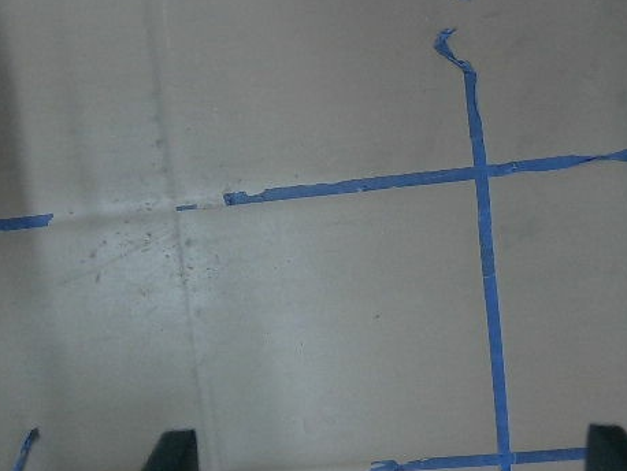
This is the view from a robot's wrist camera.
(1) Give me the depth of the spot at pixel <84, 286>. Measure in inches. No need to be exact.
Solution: 22 in.
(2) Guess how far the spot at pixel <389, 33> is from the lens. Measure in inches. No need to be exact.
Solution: 19 in.
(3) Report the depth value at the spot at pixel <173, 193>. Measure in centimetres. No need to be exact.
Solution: 53 cm.
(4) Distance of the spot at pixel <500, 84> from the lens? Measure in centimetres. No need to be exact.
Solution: 48 cm.
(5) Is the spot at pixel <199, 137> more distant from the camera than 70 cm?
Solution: No.
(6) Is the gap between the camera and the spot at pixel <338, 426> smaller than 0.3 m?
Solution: No.
